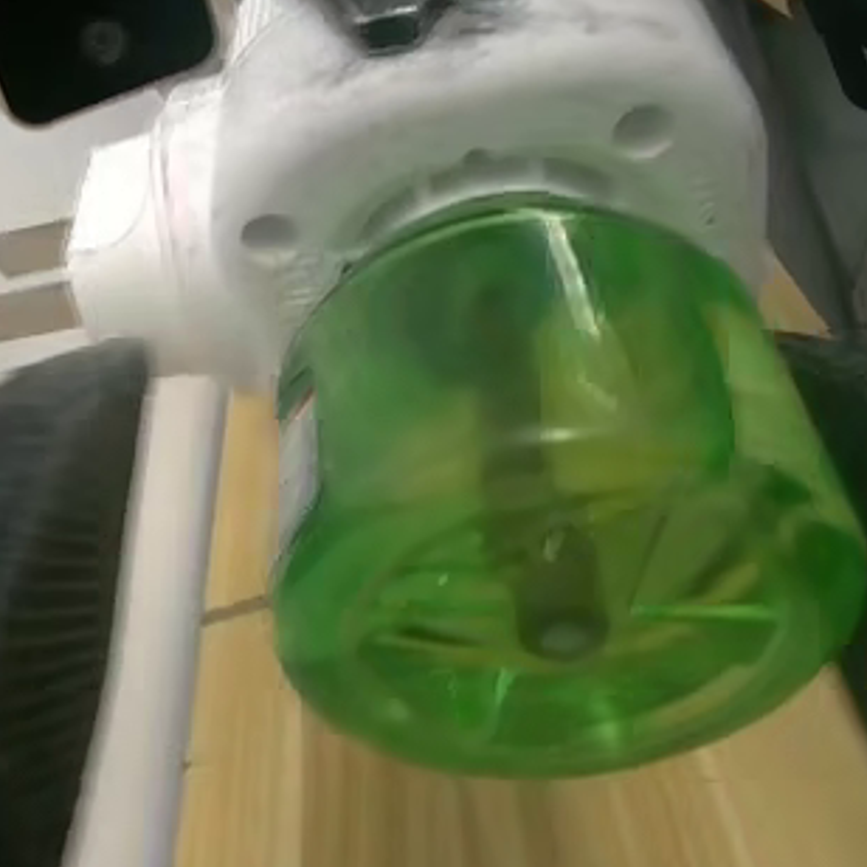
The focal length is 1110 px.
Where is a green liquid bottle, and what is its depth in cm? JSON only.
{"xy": [572, 539], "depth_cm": 7.0}
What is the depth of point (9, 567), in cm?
6.4
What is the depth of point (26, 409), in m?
0.080
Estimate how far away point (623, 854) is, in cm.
31.1
